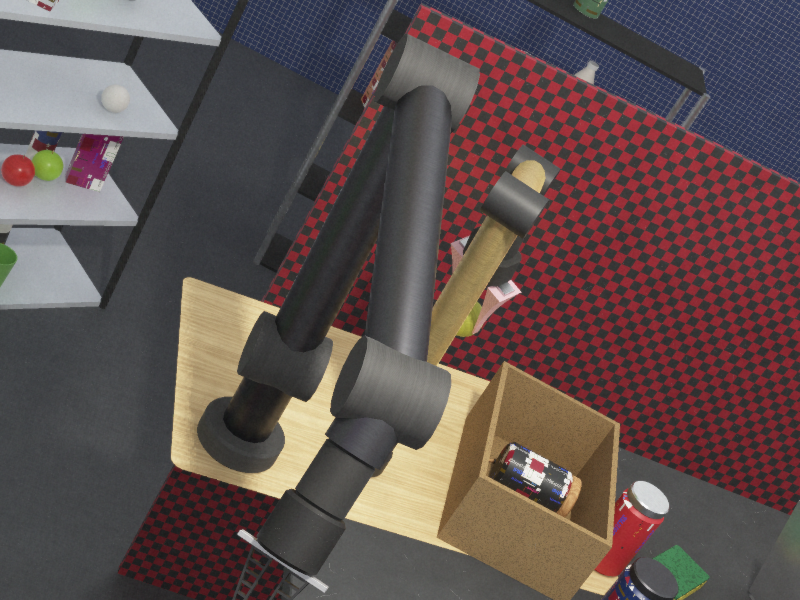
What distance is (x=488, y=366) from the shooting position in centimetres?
256.3

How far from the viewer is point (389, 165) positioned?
4.967ft

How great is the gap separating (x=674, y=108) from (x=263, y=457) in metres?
2.375

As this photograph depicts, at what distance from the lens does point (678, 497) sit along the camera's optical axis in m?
2.228

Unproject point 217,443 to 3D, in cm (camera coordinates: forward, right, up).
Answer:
(175.4, -23.1, -18.2)

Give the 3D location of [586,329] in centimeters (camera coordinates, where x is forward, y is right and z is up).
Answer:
(252.1, 34.0, -5.4)

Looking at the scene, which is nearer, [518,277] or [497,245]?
[497,245]

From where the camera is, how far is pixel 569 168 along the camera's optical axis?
233.6 centimetres

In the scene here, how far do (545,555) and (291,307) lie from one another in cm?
48.9

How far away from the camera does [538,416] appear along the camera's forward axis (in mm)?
2083

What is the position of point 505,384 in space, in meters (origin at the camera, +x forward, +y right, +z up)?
(2.067, 0.158, -0.126)

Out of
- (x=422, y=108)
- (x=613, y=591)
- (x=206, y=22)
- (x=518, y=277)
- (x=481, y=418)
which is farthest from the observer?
(x=206, y=22)

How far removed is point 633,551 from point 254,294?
2109mm

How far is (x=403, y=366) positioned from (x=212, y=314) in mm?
720

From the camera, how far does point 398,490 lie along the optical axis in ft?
6.226

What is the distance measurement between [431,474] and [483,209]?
19.95 inches

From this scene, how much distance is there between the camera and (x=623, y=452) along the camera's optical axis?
7.406 ft

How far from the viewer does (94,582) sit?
2789mm

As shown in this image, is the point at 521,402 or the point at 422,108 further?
the point at 521,402

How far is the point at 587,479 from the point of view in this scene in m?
2.053

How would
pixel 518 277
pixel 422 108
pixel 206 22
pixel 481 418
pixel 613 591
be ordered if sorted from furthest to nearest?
pixel 206 22 > pixel 518 277 > pixel 481 418 > pixel 613 591 > pixel 422 108

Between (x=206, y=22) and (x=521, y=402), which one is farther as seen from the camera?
(x=206, y=22)

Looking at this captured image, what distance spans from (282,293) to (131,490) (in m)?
0.816
